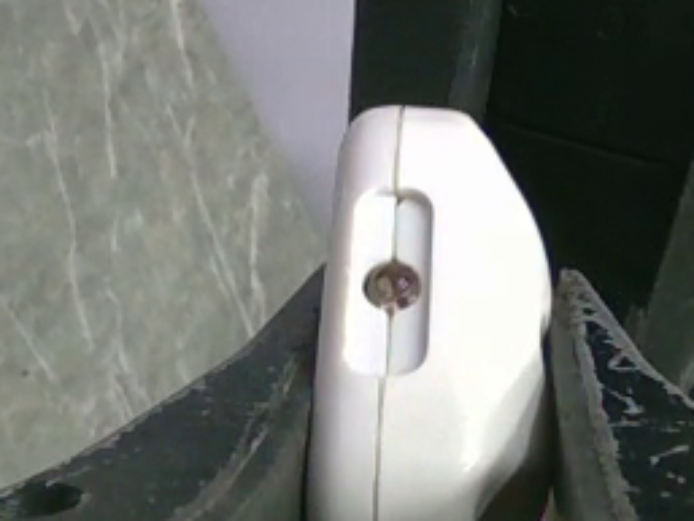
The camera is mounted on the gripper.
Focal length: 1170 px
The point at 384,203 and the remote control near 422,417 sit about 0.021 m from each other.
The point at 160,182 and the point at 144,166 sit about 0.015 m from each other.
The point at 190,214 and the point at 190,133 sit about 0.059 m from each other.
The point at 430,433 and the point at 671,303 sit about 0.090 m from each other.
